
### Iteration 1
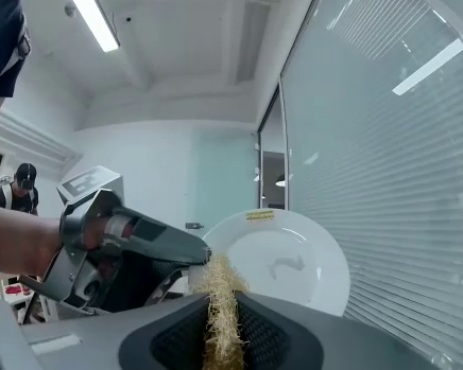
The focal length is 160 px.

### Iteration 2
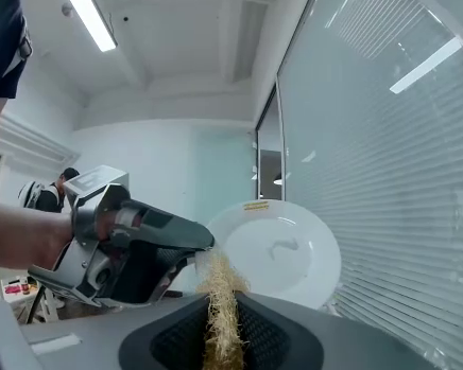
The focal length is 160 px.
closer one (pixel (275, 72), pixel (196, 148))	pixel (275, 72)
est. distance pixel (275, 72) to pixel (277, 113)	2 feet
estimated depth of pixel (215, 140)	7 feet
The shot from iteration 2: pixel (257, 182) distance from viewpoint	7 feet
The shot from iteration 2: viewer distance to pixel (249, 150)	7 feet
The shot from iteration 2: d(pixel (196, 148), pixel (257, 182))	3 feet
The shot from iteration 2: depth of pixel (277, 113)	6 feet
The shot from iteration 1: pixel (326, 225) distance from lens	2 feet
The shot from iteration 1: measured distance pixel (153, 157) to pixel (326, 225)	7 feet
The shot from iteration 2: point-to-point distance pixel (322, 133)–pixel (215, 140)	5 feet
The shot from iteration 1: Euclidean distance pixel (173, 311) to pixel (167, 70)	11 feet
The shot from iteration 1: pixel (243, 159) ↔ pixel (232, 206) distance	2 feet
